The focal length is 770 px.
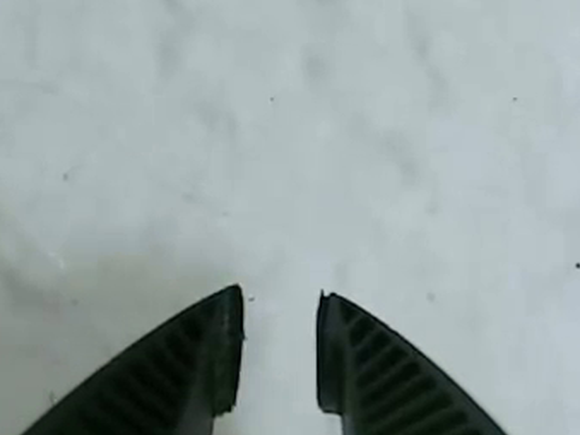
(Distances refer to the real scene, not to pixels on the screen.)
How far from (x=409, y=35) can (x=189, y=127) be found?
0.177 ft

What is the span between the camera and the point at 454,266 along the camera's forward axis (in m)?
0.162

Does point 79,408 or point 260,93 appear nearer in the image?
point 79,408

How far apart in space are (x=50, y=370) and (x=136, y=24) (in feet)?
0.242

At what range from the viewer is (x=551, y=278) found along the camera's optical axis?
16.4 cm

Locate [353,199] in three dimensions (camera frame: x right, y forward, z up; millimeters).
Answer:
(13, 162, 4)

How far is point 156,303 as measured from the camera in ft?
0.499

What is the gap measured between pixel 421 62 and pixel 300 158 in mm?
36

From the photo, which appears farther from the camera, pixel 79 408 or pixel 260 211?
pixel 260 211

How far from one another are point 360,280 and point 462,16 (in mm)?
66

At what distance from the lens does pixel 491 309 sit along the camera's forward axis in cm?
16.1

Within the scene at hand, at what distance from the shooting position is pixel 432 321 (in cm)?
15.9

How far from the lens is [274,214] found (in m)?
0.159

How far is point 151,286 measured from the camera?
0.153m

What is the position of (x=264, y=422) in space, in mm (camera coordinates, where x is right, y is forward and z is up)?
(-5, 149, -40)

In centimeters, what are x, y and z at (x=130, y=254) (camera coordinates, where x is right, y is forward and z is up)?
(-3.2, 15.4, -0.7)

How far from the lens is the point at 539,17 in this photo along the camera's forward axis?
0.178 meters

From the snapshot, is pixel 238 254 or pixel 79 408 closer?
pixel 79 408

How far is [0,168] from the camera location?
0.155m

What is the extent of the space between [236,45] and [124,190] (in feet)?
0.132

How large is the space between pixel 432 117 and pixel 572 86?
3.4 centimetres
